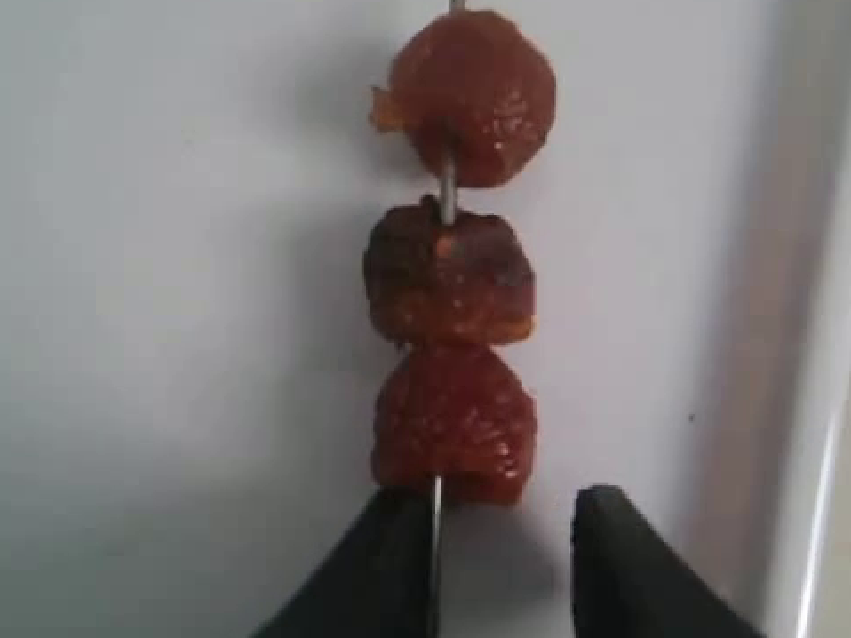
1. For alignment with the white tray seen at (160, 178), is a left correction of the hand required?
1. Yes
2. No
1.
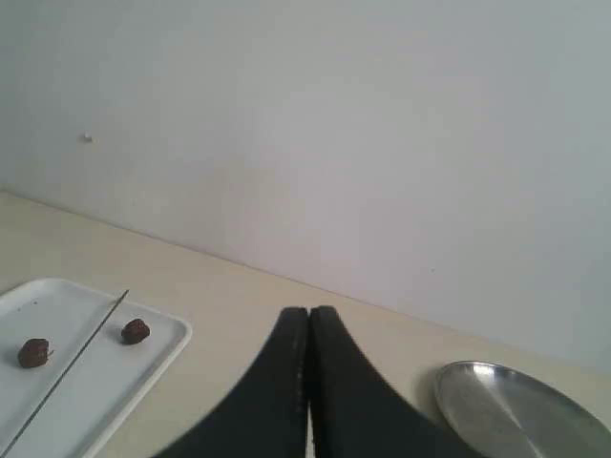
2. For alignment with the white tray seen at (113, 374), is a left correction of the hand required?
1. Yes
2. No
1.
